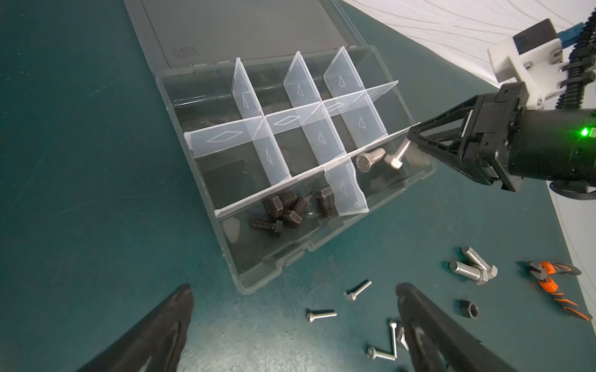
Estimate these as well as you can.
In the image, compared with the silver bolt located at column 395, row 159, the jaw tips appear lower.
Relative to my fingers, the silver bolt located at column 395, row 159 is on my right.
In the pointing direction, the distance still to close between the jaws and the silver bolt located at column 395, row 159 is 195 millimeters.
